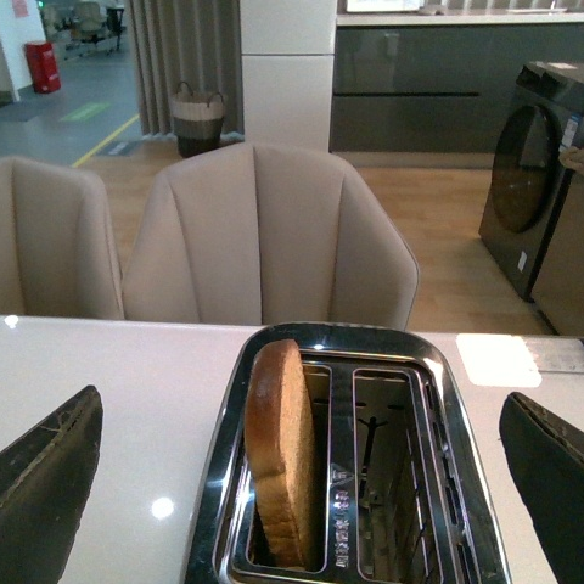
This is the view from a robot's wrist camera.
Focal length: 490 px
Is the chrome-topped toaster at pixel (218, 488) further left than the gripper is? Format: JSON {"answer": true}
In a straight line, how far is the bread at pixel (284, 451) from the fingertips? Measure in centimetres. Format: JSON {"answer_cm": 15.1}
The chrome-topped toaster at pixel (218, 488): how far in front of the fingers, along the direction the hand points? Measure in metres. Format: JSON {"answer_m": 0.095}
